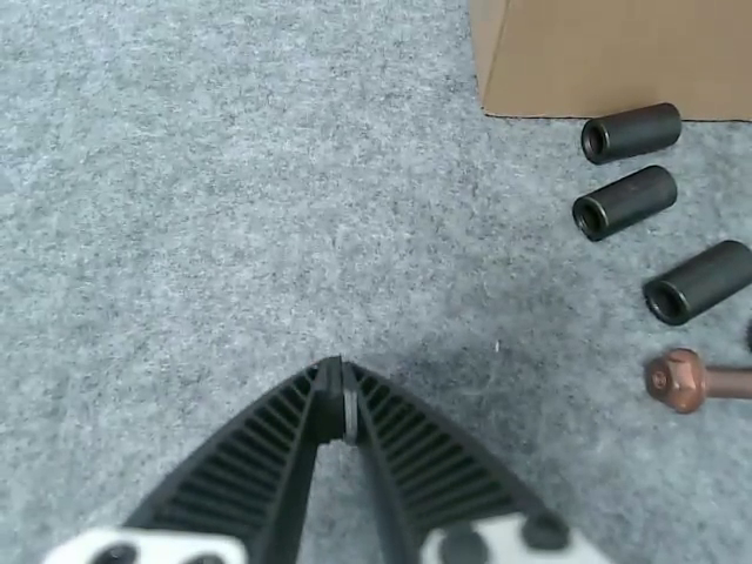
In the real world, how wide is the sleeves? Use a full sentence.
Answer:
The width across the sleeves works out to 1.7cm.
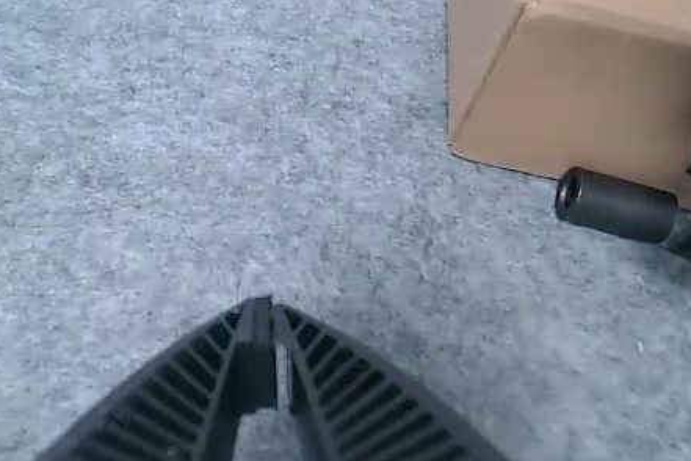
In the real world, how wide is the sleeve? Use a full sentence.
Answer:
The width across the sleeve works out to 1.7cm.
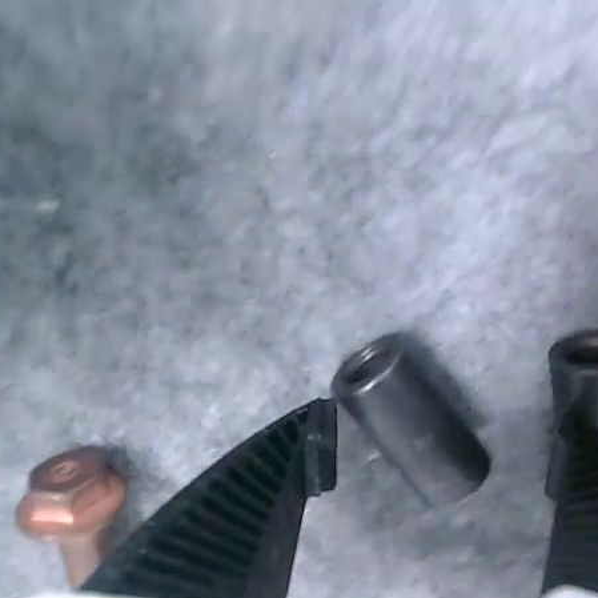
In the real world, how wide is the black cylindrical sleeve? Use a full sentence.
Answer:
The width across the black cylindrical sleeve works out to 1.6cm.
